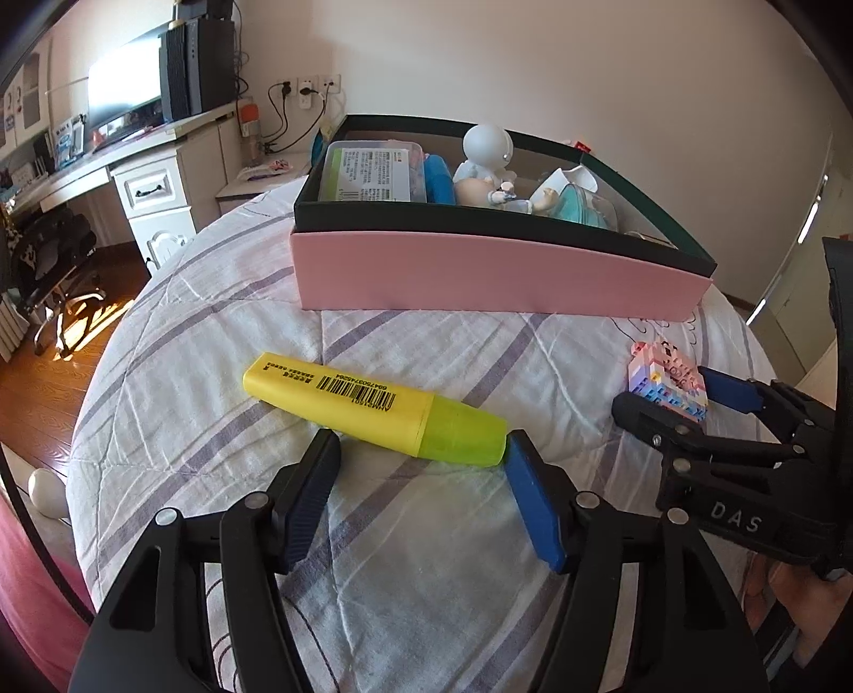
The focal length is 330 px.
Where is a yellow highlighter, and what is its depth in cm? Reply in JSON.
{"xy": [413, 422], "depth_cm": 10.4}
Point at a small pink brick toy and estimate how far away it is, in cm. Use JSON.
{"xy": [661, 373], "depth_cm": 13.1}
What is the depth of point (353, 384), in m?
0.114
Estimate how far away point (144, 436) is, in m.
0.099
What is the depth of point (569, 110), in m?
0.980
